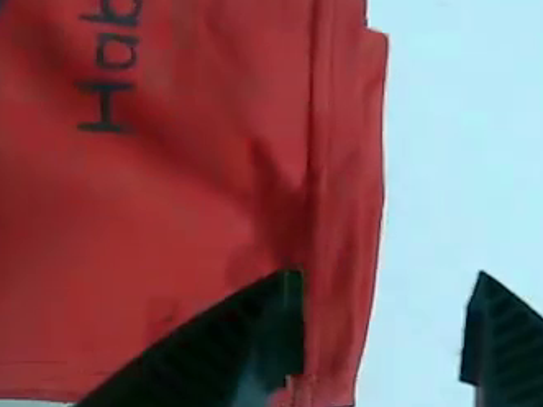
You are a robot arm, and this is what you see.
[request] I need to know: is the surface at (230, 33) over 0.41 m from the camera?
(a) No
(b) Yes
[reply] a
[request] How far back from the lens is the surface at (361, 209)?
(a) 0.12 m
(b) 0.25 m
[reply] b
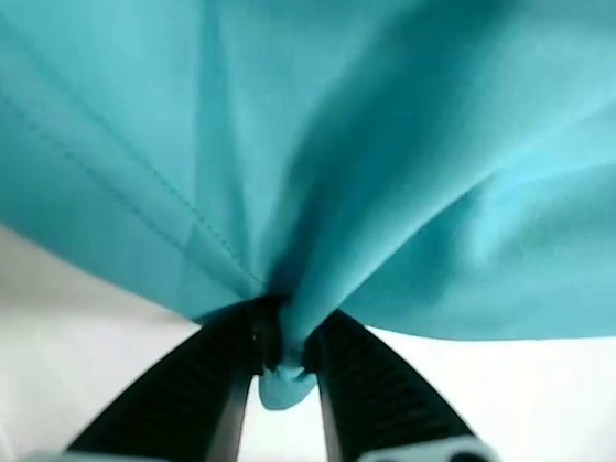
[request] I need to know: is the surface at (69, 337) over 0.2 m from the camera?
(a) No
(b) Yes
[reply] a
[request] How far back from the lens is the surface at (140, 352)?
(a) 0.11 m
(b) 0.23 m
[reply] a
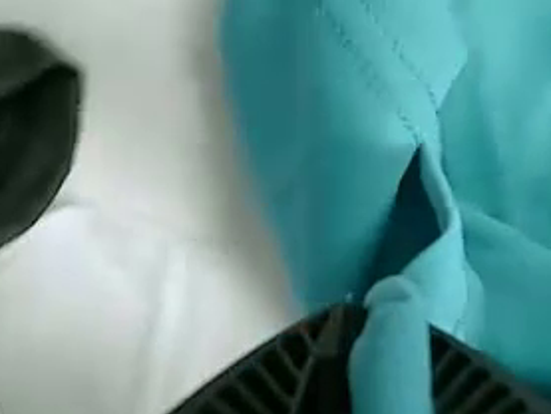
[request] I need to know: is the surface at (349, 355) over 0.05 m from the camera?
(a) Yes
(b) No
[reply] a
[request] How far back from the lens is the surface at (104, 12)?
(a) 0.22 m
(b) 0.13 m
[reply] a
